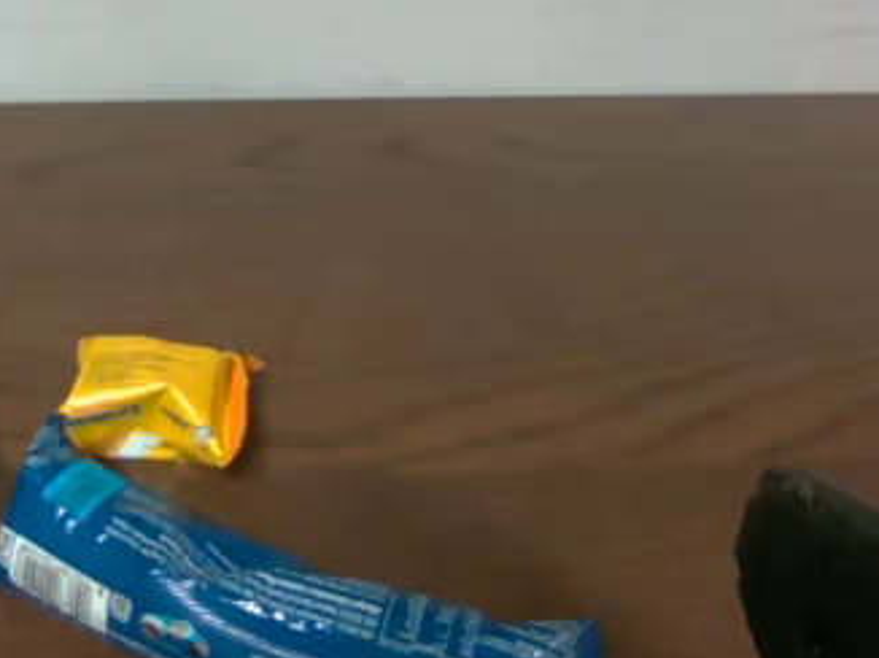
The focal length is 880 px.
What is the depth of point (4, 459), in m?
0.32
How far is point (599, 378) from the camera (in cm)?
36.6
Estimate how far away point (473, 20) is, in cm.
59.5
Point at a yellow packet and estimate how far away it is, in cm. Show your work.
Position in the image: (152, 408)
Endpoints: (74, 388), (247, 417)
Span in pixels = sqrt((247 - 74)**2 + (417 - 388)**2) = 175 px
True span ~ 6.2 cm
Depth = focal length * true span / span in pixels = 880 * 6.2 / 175 = 31.2 cm
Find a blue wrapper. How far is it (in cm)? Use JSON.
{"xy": [279, 635], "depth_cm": 22.5}
